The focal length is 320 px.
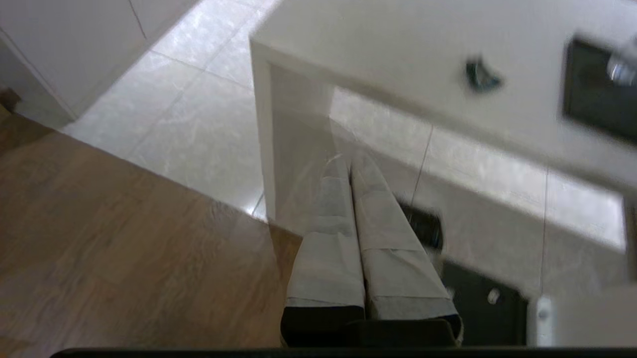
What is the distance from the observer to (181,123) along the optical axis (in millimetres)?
1574

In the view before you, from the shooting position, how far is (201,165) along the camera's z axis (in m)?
1.49

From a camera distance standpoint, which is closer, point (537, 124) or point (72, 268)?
point (537, 124)

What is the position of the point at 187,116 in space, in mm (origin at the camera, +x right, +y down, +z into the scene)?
(-649, -335, 1593)

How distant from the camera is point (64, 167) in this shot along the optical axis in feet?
4.53

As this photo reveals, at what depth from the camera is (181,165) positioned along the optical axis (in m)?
1.48

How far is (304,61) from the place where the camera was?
562 mm

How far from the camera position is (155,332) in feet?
3.81

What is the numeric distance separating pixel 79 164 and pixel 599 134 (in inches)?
68.58

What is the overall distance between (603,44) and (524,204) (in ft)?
3.10

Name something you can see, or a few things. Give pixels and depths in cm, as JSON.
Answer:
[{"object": "teal sachet", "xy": [480, 77], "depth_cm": 58.5}]

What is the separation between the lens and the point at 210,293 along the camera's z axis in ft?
4.02

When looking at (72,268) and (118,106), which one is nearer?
(72,268)

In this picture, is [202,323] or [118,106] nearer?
[202,323]

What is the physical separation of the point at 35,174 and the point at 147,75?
68.4 cm

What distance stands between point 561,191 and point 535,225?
0.25 meters

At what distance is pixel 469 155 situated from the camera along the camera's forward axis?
1.57 m

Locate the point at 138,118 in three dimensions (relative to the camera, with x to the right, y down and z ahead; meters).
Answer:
(-0.879, -0.321, 1.565)
